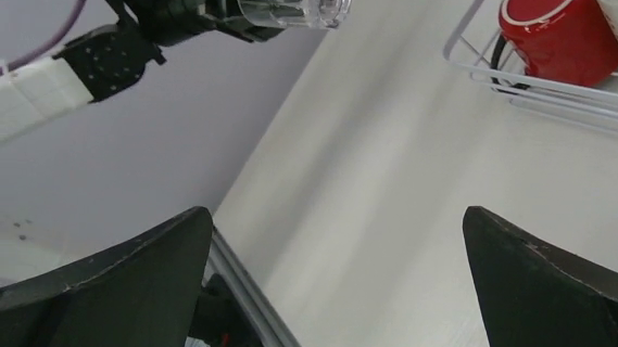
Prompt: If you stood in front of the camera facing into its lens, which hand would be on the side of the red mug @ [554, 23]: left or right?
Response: left

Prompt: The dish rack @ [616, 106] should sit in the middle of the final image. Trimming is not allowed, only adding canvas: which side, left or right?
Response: right

